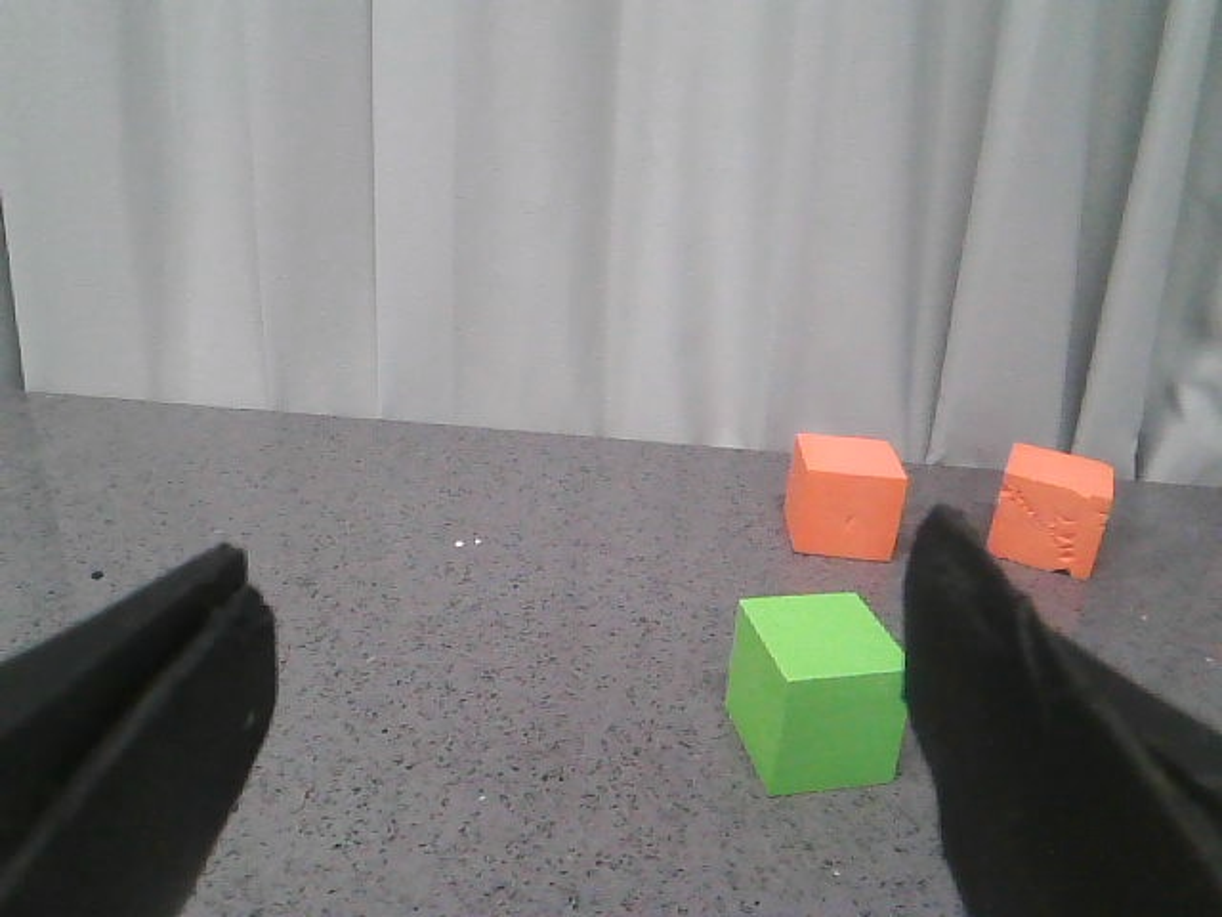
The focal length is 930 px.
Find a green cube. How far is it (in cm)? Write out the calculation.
Location: (816, 707)
Edge pixels: (808, 596), (821, 788)
Span in the image = √((821 - 808)² + (788 - 596)²) = 192 px
Real span ≈ 8.3 cm
Depth = focal length × real span / span in the image = 930 × 8.3 / 192 = 40.2 cm
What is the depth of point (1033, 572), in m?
0.60
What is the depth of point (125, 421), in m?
0.73
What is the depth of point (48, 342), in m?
0.76
